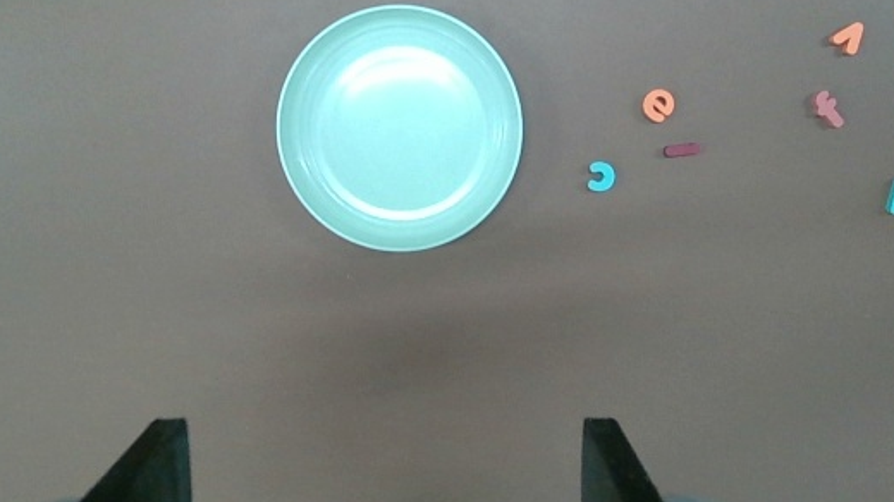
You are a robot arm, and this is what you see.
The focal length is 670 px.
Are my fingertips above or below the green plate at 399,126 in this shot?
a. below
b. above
a
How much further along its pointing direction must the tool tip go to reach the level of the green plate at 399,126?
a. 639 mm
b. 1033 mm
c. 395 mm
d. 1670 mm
c
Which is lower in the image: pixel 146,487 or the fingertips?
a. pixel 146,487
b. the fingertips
a
